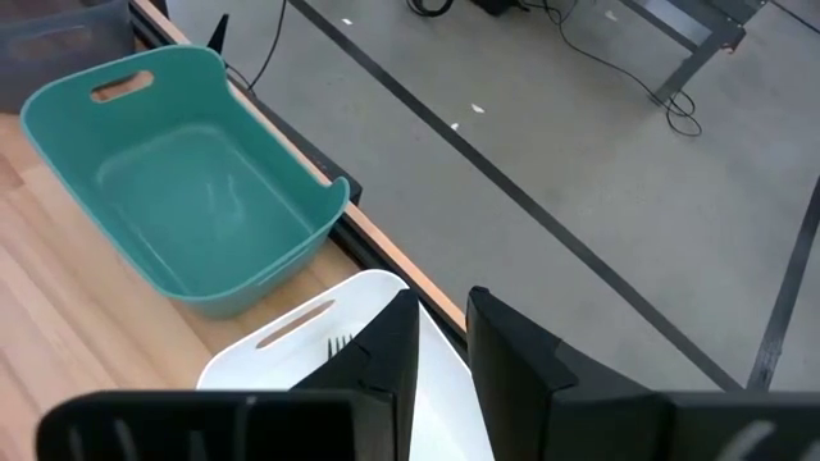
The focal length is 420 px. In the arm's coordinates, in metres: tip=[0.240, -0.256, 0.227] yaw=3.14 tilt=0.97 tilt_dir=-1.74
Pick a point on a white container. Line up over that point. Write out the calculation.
White container: pixel (279, 352)
Going straight down, the gripper lands at: (345, 431)
Offset right in the image ~ -0.052 m
Offset up in the image ~ 0.042 m
Image right, in the arm's axes = (cos(yaw), sin(yaw)) = (cos(3.14), sin(3.14)) = (-1.000, 0.002)
Image up, in the arm's axes = (-sin(yaw), cos(yaw)) = (-0.002, -1.000)
Move = offset right * image right + offset up * image up = -0.052 * (-1.000, 0.002) + 0.042 * (-0.002, -1.000) = (0.052, -0.042) m
Goal = tip + move = (0.240, -0.256) + (0.052, -0.042) = (0.292, -0.298) m
Distance to move = sqrt(0.052**2 + (-0.042)**2) = 0.067 m
Already lined up (within 0.02 m)? 0.067 >= 0.02, so no
